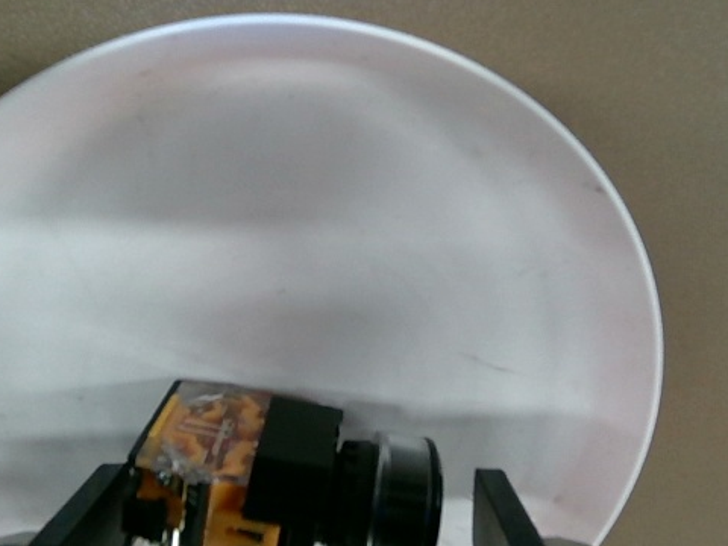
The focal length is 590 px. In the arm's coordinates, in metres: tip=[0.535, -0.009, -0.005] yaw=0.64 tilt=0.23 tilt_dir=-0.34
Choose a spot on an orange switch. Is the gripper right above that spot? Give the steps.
Orange switch: at (282, 487)
Spot straight below the gripper: (307, 483)
Gap right in the image ≈ -0.007 m
Gap up in the image ≈ 0.027 m
Image right, in the arm's axes = (cos(yaw), sin(yaw)) = (cos(0.64), sin(0.64)) = (0.802, 0.597)
Image up, in the arm's axes = (-sin(yaw), cos(yaw)) = (-0.597, 0.802)
Move = gap right × image right + gap up × image up = -0.007 × (0.802, 0.597) + 0.027 × (-0.597, 0.802) = (-0.022, 0.017) m
Goal = tip + move = (0.535, -0.009) + (-0.022, 0.017) = (0.513, 0.008) m
Length of the move = √((-0.022)² + 0.017²) = 0.028 m
Lined up (within 0.02 m)? 0.028 ≥ 0.02, so no
